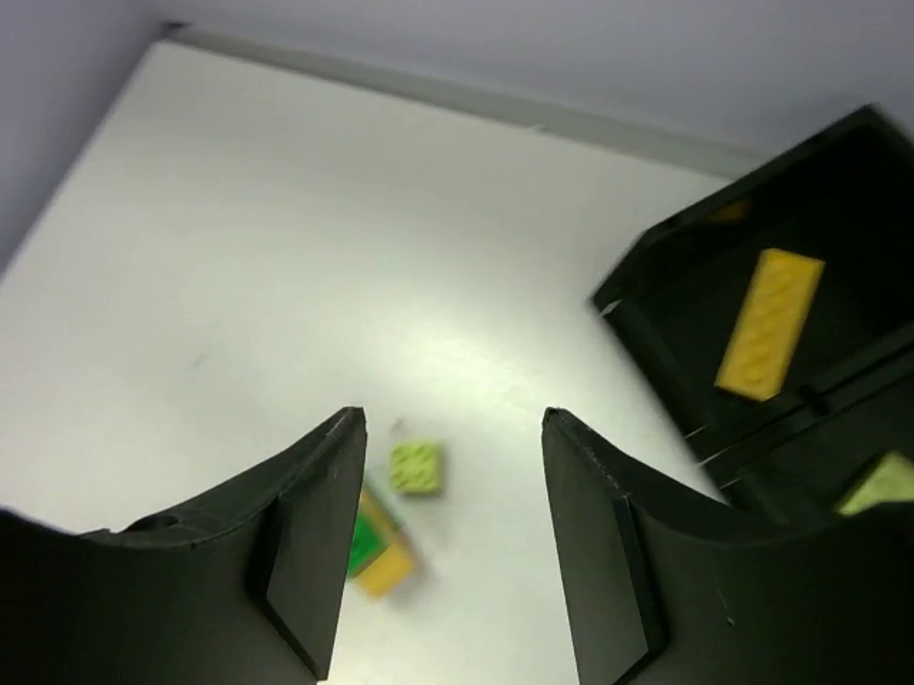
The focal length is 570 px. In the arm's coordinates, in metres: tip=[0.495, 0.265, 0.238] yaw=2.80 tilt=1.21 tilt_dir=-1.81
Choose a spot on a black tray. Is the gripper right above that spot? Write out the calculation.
Black tray: pixel (651, 273)
Where the gripper would land: (549, 491)
Gap right in the picture ≈ 0.074 m
Gap up in the picture ≈ 0.126 m
Picture right, in the arm's axes = (cos(yaw), sin(yaw)) = (cos(2.80), sin(2.80)) = (-0.942, 0.335)
Picture up, in the arm's axes = (-sin(yaw), cos(yaw)) = (-0.335, -0.942)
Move = gap right × picture right + gap up × picture up = 0.074 × (-0.942, 0.335) + 0.126 × (-0.335, -0.942) = (-0.112, -0.094) m
New position = tip + move = (0.495, 0.265) + (-0.112, -0.094) = (0.383, 0.171) m
Distance to move = √((-0.112)² + (-0.094)²) = 0.146 m
Lined up (within 0.02 m)? 0.146 ≥ 0.02, so no
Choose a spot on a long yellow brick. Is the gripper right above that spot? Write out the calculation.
Long yellow brick: pixel (770, 321)
Where the gripper would land: (549, 491)
Gap right in the picture ≈ 0.143 m
Gap up in the picture ≈ 0.097 m
Picture right, in the arm's axes = (cos(yaw), sin(yaw)) = (cos(2.80), sin(2.80)) = (-0.942, 0.335)
Picture up, in the arm's axes = (-sin(yaw), cos(yaw)) = (-0.335, -0.942)
Move = gap right × picture right + gap up × picture up = 0.143 × (-0.942, 0.335) + 0.097 × (-0.335, -0.942) = (-0.167, -0.043) m
New position = tip + move = (0.495, 0.265) + (-0.167, -0.043) = (0.328, 0.222) m
Distance to move = √((-0.167)² + (-0.043)²) = 0.172 m
Lined up (within 0.02 m)? 0.172 ≥ 0.02, so no
